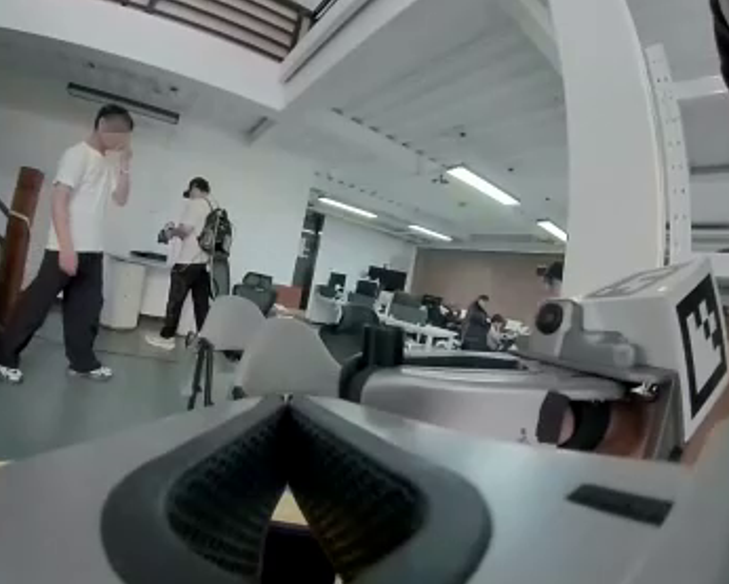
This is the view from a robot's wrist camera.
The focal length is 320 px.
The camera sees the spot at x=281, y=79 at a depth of 238 cm.
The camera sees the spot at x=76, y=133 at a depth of 216 cm.
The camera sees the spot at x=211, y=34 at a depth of 199 cm.
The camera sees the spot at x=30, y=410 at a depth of 106 cm.
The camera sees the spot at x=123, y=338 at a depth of 243 cm.
